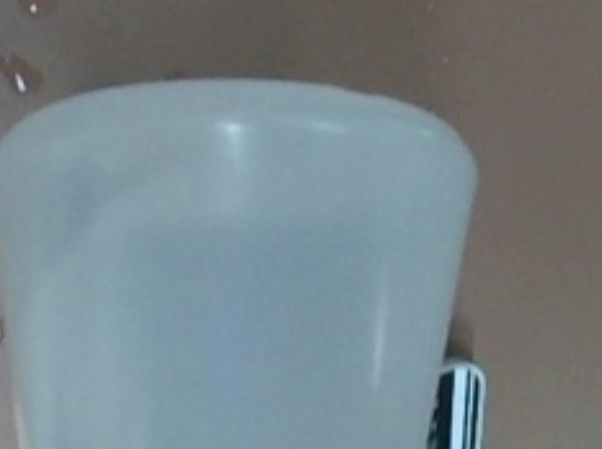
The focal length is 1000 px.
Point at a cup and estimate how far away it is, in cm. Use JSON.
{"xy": [231, 254], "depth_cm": 11.4}
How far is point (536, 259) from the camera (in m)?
0.505
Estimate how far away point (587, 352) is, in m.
0.560
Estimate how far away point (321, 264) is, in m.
0.117
